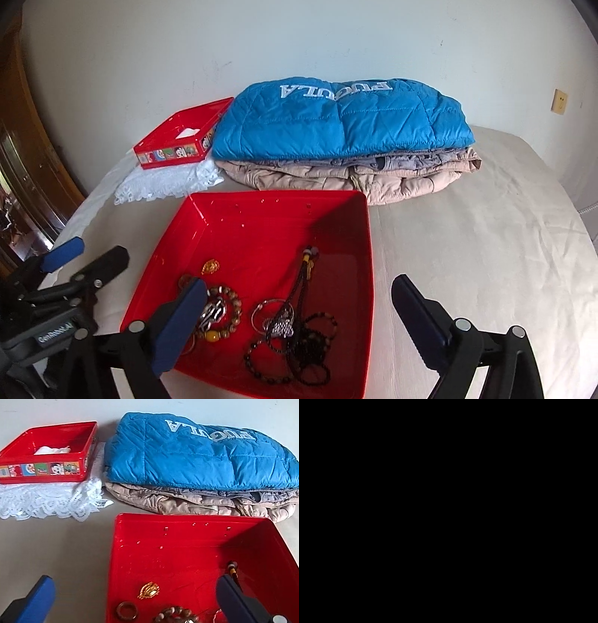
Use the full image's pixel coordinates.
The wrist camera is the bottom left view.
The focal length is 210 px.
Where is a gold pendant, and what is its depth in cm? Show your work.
Location: (149, 590)
Edge pixels: (137, 596), (158, 585)
Size in the image = √((158 - 137)² + (596 - 585)²) = 24 px
Actual size ≈ 3.1 cm
Distance = focal length · actual size / size in the image = 210 · 3.1 / 24 = 27.1 cm
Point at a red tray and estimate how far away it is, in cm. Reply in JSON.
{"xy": [203, 533], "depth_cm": 31.5}
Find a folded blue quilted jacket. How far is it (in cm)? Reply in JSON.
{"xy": [203, 459], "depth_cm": 37.0}
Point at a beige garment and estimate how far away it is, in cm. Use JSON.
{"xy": [203, 503], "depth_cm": 38.8}
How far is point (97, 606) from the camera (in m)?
0.25
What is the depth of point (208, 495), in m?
0.40
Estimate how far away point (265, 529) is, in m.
0.29
